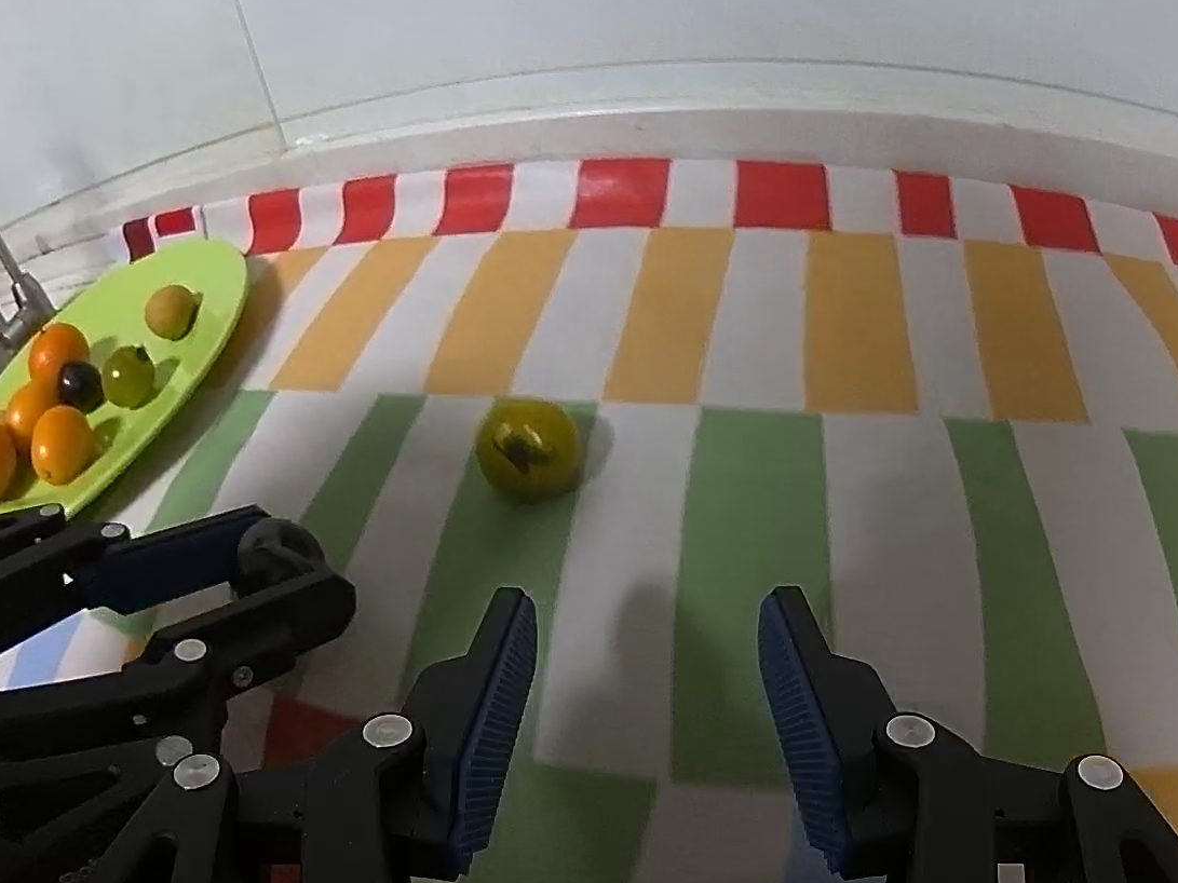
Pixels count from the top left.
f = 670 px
Which way should the camera pan to bring the green tomato at 130,378 to the middle of the frame: left or right? left
If the image were rotated 180 degrees, which side would the green tomato at 130,378 be on, right or left? right
Turning the picture 90 degrees clockwise into portrait, which half would hold the plate at 207,266, the bottom or top? top
Pushed sideways the short way to the frame's border, which border does the plate at 207,266 hit, left or right? left
